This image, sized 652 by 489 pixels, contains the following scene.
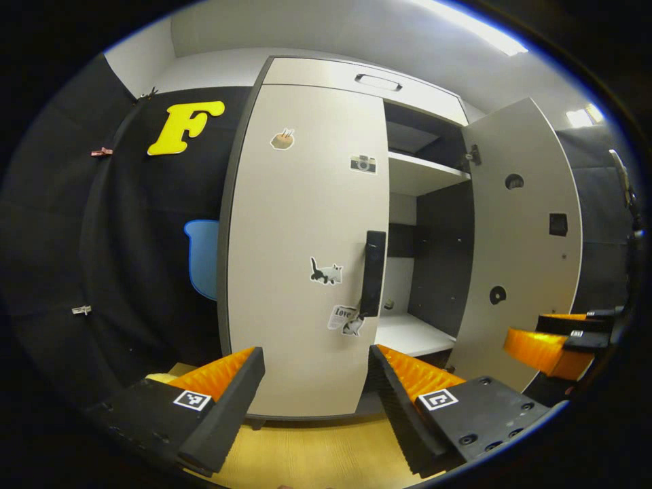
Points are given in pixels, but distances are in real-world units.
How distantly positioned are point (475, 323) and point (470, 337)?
0.128 feet

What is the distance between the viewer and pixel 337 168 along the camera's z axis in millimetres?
337

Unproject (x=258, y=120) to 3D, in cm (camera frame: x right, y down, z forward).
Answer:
(-11.5, -24.9, 31.1)

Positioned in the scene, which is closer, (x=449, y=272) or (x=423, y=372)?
(x=423, y=372)

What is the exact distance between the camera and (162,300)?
612 mm

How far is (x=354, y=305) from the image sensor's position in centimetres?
34.6

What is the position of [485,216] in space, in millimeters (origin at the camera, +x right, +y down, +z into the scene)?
(347, -68, 377)

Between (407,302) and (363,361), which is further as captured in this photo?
(407,302)

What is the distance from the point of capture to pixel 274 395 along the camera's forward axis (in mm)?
323

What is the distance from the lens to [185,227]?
0.630 meters

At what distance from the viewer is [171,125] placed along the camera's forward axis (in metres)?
0.581

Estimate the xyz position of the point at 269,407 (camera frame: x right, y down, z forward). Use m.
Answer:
(-0.112, 0.390, 0.321)

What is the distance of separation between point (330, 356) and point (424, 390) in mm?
307

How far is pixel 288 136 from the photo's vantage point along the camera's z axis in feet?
1.056

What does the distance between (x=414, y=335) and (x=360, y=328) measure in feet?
0.864

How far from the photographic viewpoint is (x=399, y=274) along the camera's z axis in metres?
0.696

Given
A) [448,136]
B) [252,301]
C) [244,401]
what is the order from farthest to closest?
[448,136]
[252,301]
[244,401]

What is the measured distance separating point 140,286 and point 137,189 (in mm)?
420

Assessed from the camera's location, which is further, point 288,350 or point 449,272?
point 449,272

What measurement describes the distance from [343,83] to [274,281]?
47.0 centimetres

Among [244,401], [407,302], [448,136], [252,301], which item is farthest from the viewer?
[407,302]

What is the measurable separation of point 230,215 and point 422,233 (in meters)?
0.578

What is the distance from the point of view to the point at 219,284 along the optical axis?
0.306 metres
